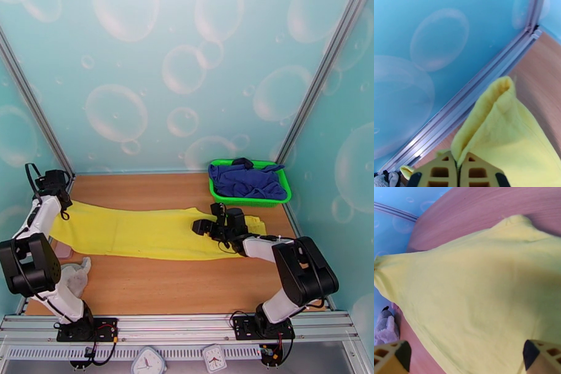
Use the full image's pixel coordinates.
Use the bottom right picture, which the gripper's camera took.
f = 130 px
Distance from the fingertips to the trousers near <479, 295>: 9.5 cm.
